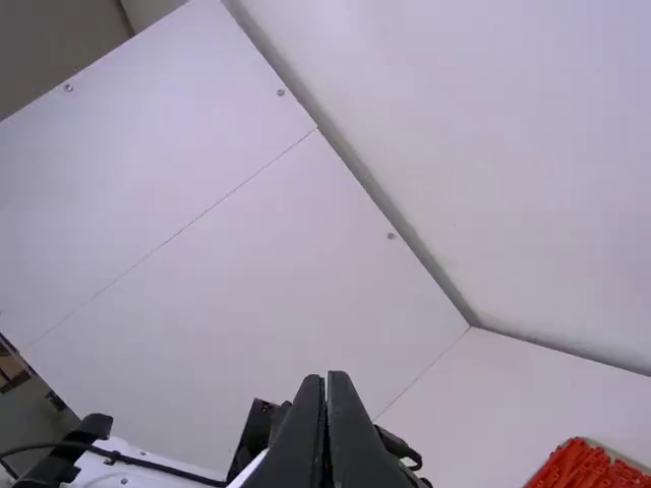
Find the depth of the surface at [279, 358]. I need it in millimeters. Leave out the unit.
865

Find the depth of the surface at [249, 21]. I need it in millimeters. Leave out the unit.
905

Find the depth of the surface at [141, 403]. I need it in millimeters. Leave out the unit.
805

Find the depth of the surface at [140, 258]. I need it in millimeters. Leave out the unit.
815

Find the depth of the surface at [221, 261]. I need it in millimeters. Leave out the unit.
848

